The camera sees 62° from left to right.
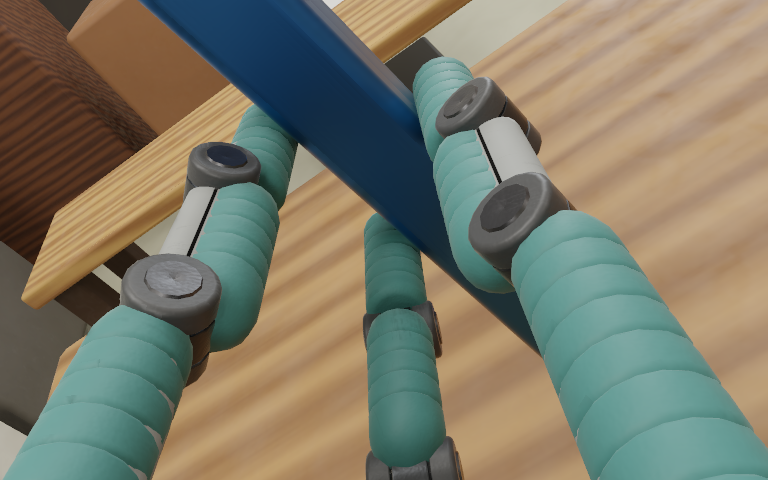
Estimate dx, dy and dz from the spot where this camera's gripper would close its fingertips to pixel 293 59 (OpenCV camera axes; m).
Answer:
(-0.016, -0.023, -0.023)

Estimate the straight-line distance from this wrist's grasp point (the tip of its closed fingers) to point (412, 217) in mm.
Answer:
16

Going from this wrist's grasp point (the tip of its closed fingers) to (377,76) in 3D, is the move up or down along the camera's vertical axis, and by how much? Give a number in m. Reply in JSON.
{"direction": "up", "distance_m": 0.021}

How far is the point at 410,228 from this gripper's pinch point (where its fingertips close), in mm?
18

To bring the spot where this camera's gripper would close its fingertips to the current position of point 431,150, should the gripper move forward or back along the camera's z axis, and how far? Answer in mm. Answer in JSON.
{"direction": "back", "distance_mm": 29}

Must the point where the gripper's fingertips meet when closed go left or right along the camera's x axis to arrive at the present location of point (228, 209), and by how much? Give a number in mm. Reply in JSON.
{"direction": "left", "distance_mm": 25}

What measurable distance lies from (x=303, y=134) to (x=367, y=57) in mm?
24

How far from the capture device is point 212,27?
13.9cm

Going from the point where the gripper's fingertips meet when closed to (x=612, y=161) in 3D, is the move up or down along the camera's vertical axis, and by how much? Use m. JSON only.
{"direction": "up", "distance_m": 0.036}

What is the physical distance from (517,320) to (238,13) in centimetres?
11.3

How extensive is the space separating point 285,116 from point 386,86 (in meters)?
0.025

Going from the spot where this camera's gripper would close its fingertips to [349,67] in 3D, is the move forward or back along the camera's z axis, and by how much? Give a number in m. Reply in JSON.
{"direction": "back", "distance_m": 0.021}

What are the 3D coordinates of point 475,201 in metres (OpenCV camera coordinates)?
(0.015, -0.006, 0.103)

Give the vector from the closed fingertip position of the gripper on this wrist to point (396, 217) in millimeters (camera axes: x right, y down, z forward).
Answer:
(7, 12, 1)

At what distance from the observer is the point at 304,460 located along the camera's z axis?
15.84 inches

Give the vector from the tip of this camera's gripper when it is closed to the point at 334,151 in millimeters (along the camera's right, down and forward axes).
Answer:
(-8, -4, -10)

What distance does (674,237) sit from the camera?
362 millimetres

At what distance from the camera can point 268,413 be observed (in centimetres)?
45.1

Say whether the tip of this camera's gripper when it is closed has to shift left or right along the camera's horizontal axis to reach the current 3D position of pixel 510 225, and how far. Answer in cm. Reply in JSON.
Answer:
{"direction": "right", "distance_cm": 2.2}

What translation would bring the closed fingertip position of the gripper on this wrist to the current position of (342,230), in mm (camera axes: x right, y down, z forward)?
(-32, 9, 392)
